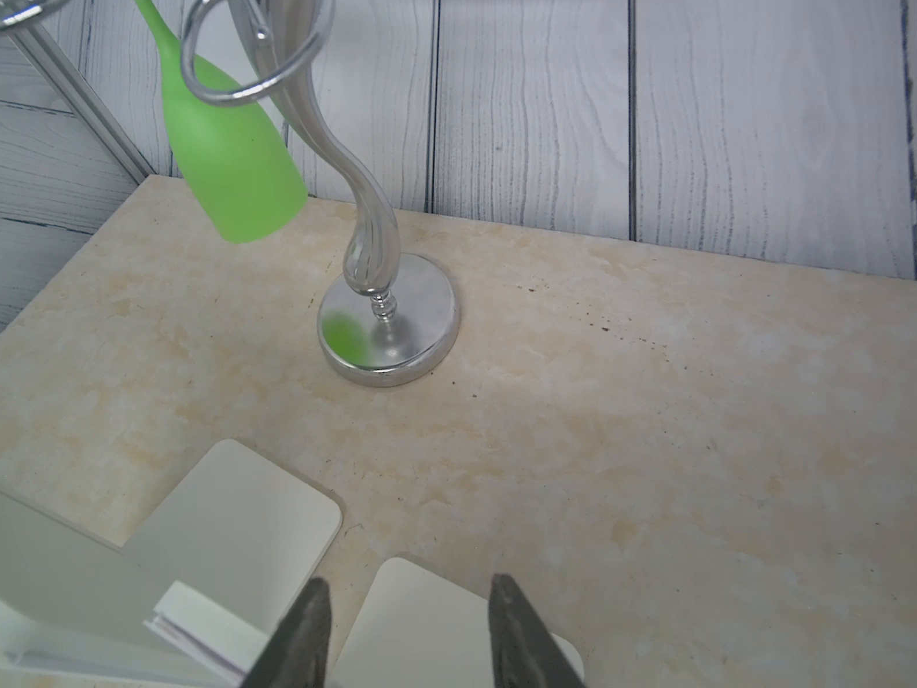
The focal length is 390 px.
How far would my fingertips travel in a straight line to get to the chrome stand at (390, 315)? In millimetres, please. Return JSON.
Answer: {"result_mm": 296}
